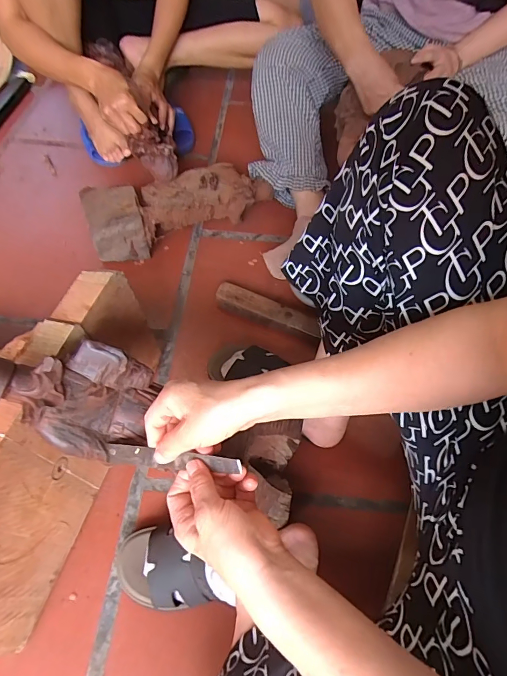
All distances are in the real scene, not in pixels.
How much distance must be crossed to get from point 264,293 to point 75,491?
17.94 inches

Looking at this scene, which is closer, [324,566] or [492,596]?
[492,596]

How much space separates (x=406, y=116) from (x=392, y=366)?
0.218 m

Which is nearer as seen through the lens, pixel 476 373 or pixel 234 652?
pixel 476 373

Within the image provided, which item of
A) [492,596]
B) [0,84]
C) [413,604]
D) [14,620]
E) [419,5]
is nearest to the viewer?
[492,596]

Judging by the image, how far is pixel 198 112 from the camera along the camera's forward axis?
1.243 m

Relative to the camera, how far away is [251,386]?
1.069ft

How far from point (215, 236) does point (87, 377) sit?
522 millimetres

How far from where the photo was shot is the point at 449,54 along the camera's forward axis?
2.574ft

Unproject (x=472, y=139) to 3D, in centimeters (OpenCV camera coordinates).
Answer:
(18.0, -16.2, 31.6)

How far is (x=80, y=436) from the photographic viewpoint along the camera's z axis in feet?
1.221

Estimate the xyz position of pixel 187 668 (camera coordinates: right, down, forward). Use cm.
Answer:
(-7.6, 38.3, 44.7)

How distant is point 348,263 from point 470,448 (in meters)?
0.209

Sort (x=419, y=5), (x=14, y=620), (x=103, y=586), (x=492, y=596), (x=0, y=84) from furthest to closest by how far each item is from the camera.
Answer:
1. (x=0, y=84)
2. (x=419, y=5)
3. (x=103, y=586)
4. (x=14, y=620)
5. (x=492, y=596)

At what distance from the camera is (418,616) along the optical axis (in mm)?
323

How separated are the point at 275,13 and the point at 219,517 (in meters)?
1.148

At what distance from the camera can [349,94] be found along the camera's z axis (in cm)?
78.5

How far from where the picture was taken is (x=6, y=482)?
37.4cm

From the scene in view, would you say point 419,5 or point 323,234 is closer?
point 323,234

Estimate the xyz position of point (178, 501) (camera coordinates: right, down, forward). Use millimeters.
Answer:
(-68, 148, 349)

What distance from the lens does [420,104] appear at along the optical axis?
32.2 centimetres

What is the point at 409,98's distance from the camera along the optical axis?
33.1 cm

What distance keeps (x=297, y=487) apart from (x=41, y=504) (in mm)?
329
